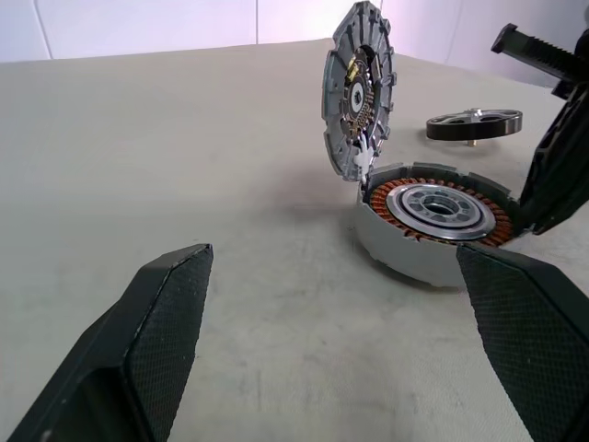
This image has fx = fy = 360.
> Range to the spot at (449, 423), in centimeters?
11.5 centimeters
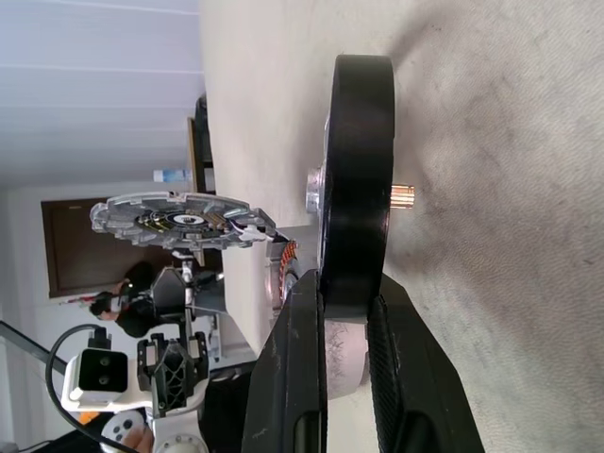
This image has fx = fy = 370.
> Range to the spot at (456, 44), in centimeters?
11.0 centimeters
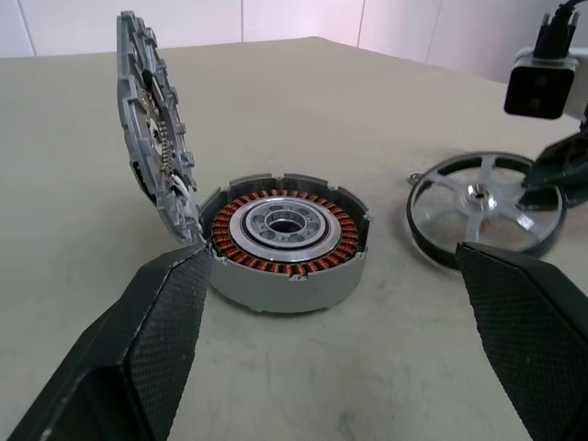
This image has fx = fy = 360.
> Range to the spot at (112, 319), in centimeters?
6.1 centimeters
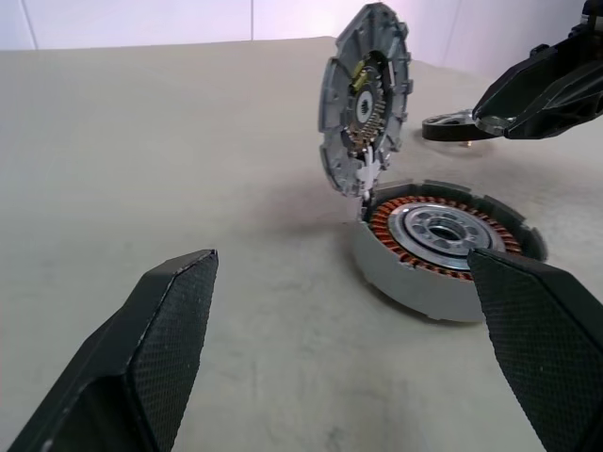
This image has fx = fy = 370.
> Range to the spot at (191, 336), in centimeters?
8.0 centimeters
